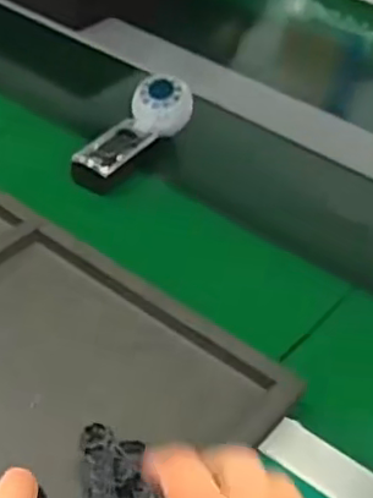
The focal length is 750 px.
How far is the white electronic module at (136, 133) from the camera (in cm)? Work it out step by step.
Endpoints: (182, 81), (84, 188)
Actual size ≈ 15.0 cm
Size in the image = √((182 − 84)² + (188 − 81)²) = 145 px
Depth = focal length × actual size ÷ size in the image = 750 × 15.0 ÷ 145 = 77.6 cm
